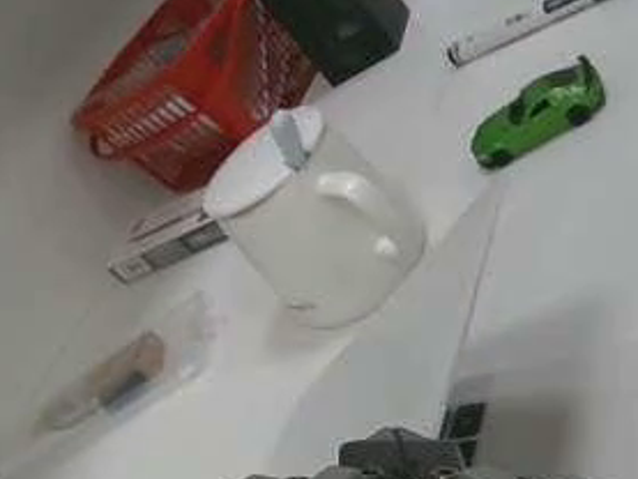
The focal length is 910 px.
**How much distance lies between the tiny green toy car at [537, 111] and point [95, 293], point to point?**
I'd say 49 cm.

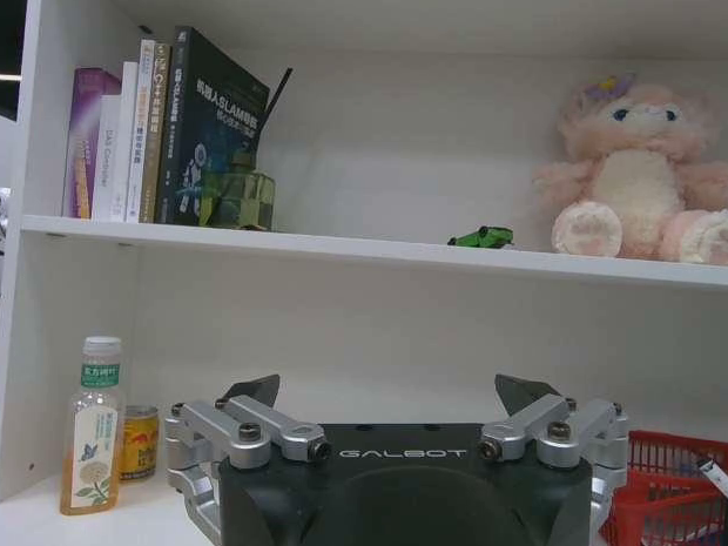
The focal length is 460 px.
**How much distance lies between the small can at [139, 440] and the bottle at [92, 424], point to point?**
I'd say 10 cm.

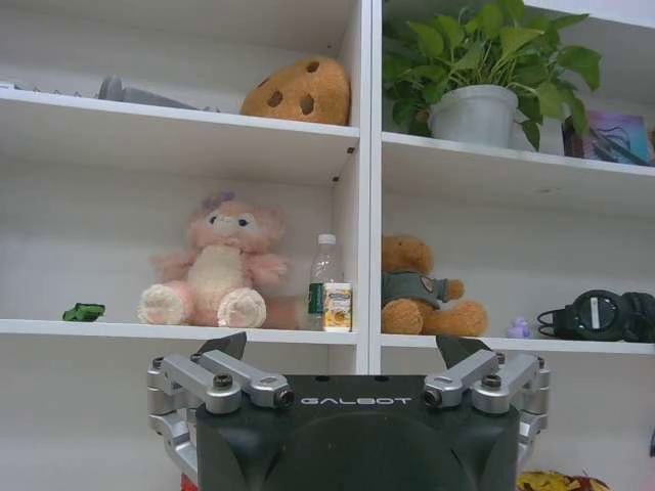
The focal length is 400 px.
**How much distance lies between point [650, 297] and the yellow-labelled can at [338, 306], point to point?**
I'd say 61 cm.

